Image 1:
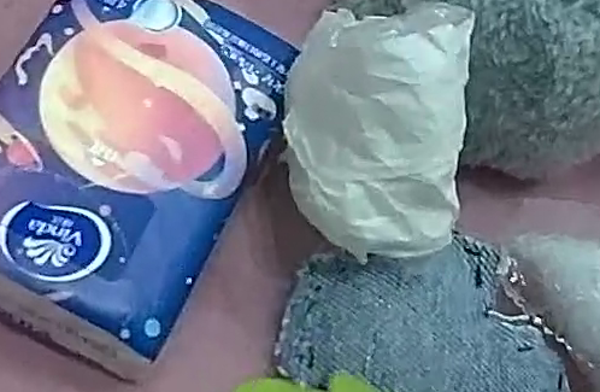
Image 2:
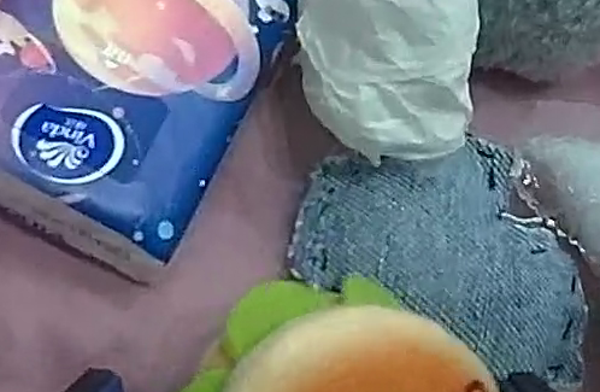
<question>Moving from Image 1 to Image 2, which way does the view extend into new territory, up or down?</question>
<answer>Down.</answer>
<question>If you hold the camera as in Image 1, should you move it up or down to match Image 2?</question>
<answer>Down.</answer>
